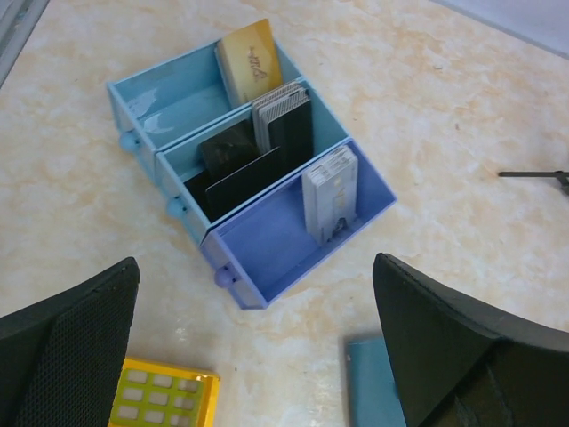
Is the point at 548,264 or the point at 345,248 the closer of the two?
the point at 345,248

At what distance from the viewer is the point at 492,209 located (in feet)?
1.617

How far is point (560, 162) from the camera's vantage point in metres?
0.555

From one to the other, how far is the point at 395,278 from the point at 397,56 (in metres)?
0.470

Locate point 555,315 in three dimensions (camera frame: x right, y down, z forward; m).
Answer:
(0.322, 0.122, 0.476)

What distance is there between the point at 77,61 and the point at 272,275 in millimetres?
298

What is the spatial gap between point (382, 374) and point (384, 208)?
15.5 cm

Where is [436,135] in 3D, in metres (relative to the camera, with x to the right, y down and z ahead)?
(0.191, -0.099, 0.500)

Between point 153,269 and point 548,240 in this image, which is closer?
point 153,269

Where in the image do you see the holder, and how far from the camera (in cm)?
(160, 396), 31.8 cm

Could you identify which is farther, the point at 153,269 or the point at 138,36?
the point at 138,36

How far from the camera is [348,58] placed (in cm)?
49.4

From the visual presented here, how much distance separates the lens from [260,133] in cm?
35.7

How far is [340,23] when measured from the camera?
19.96 inches

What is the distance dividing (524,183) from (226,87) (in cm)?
40.7

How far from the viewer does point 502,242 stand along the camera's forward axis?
483 mm

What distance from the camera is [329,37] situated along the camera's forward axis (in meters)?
0.494

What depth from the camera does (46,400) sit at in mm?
78
